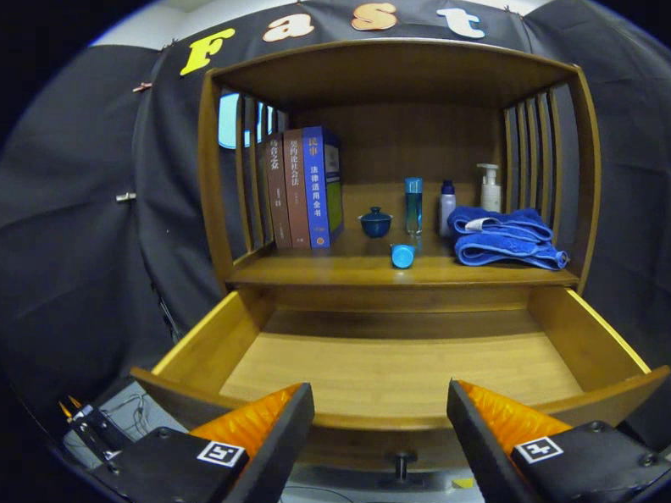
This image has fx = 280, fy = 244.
Does this frame include the wooden drawer? Yes or no? yes
Give the pixel coordinates of a pump bottle. (490, 189)
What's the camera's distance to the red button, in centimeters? not in view
Can you see a tall teal bottle? Yes or no? yes
What's the spatial distance between pixel (499, 303) and pixel (433, 279), in centimeters? 18.7 cm
